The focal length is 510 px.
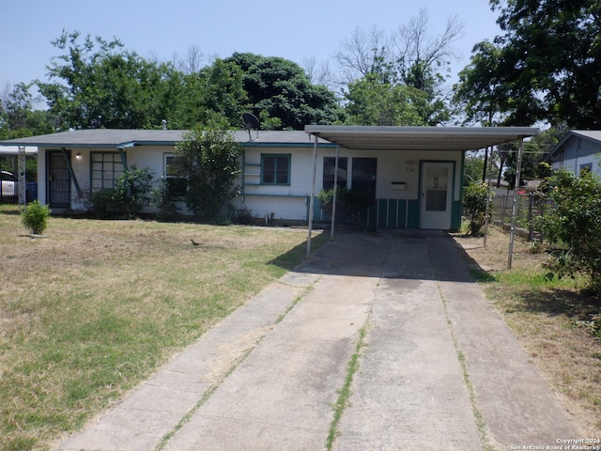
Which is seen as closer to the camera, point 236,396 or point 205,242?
point 236,396

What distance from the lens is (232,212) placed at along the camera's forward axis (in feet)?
52.5

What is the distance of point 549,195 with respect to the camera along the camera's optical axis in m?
7.33

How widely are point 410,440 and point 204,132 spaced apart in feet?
45.8

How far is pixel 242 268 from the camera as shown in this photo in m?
8.51

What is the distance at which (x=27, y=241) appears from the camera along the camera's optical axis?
35.2 ft

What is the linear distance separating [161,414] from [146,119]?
27923 millimetres

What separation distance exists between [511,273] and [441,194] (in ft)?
21.8

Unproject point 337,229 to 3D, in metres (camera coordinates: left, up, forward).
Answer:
(-1.05, -0.12, 14.61)

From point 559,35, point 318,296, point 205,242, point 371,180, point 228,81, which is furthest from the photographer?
point 228,81

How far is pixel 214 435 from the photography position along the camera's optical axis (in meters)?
3.36

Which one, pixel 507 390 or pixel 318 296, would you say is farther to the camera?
pixel 318 296

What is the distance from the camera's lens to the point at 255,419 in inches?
141

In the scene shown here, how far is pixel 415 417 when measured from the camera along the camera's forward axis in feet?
12.0

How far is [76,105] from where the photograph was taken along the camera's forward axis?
29.3 m

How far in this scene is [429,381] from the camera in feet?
14.0

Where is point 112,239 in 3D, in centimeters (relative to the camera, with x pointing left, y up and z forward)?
(429, -31, 1173)

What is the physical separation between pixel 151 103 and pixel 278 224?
674 inches

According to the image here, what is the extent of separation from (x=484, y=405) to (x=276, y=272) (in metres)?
4.90

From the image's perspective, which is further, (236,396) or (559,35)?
(559,35)

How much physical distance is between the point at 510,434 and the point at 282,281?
483 centimetres

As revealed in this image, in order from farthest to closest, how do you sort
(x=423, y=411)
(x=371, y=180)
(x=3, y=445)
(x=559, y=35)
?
(x=559, y=35)
(x=371, y=180)
(x=423, y=411)
(x=3, y=445)

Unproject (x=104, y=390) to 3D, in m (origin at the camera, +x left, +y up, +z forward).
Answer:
(1.48, -1.24, 3.88)
